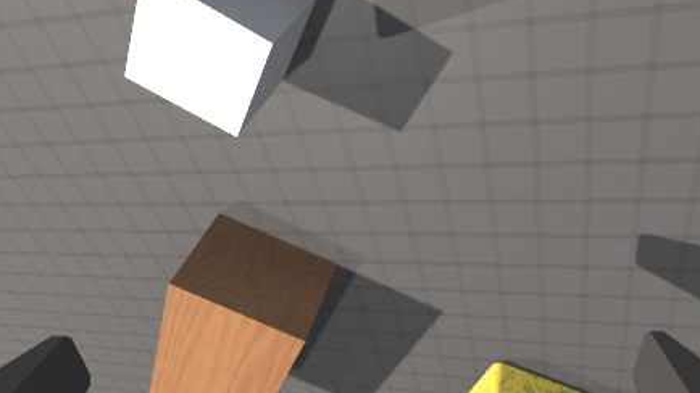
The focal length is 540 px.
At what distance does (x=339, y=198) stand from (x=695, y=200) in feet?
0.377

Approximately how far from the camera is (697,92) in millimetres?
132

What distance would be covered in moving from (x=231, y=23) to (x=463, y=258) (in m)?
0.116

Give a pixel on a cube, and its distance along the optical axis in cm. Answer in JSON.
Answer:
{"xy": [215, 29], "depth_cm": 12.7}

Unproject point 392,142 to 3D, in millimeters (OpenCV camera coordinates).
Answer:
(14, -17, 171)

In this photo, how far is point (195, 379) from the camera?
0.763 ft

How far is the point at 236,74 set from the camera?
0.133 meters

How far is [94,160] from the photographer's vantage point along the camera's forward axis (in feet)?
0.713

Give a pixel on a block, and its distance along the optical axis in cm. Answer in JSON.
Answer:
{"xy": [236, 324], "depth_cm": 19.6}

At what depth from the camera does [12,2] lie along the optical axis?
7.06 inches

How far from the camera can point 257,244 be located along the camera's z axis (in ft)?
0.698

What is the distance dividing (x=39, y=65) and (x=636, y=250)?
0.685 feet

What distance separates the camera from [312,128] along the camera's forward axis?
0.177 metres

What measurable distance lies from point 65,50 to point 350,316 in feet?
0.477

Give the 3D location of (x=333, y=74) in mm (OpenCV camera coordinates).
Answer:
(-5, -36, 161)

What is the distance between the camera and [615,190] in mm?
158
